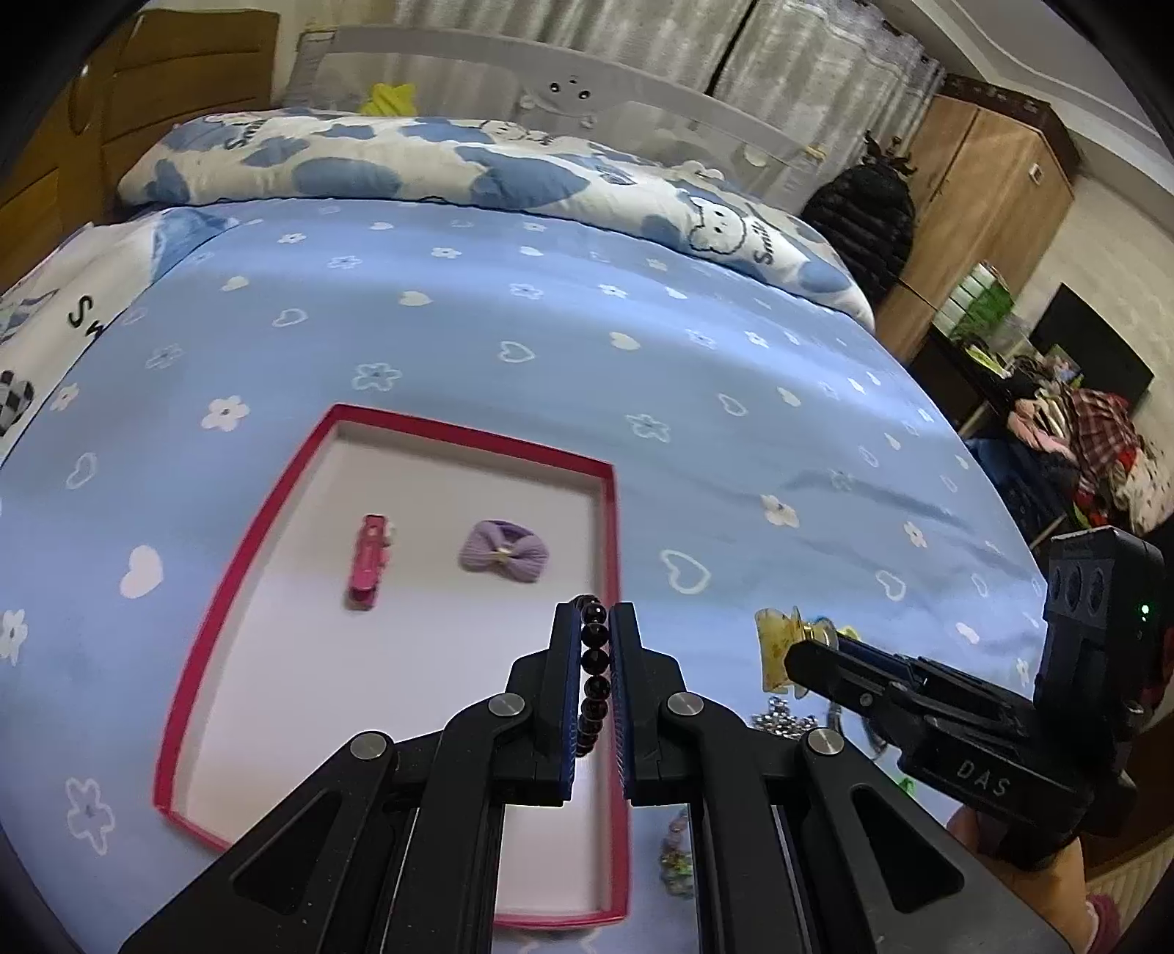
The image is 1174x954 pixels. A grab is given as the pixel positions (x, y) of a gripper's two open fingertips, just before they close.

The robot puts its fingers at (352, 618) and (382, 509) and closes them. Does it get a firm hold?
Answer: Yes

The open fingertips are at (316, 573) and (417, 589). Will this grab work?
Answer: Yes

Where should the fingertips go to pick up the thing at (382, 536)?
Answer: [[351, 624], [388, 506]]

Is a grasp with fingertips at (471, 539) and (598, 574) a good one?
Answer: No

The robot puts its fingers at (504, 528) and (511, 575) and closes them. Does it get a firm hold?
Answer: No

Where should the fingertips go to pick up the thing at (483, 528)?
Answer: [[503, 516], [512, 589]]

